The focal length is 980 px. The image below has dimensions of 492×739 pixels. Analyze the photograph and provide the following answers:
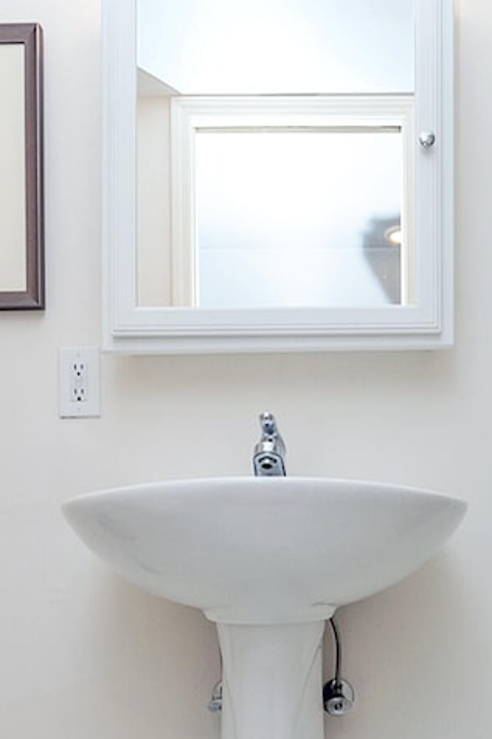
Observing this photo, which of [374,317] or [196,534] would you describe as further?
[374,317]

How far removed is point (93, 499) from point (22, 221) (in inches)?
23.3

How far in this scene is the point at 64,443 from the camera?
5.17 ft

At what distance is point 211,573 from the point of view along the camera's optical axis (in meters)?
1.15

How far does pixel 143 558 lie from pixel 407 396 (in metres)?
0.57

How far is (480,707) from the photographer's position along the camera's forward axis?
4.91 feet

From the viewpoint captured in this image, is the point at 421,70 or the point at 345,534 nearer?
the point at 345,534

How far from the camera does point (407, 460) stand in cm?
154

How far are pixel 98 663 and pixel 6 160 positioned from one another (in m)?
0.82

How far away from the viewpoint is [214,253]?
1557 millimetres

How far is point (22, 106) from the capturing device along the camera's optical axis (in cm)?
163

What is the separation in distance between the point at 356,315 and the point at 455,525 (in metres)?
0.38

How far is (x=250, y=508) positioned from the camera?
110 centimetres

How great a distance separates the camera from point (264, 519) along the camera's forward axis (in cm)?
110

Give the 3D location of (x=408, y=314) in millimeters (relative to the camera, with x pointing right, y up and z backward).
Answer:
(249, 82, -1512)

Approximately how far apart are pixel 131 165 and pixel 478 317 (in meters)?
0.59

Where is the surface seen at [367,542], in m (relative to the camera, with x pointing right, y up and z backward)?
(0.14, -0.21, -1.15)

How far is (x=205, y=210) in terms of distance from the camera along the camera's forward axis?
1.58 metres

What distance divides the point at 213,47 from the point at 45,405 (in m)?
0.62

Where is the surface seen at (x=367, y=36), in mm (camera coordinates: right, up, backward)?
(188, 507, -1583)
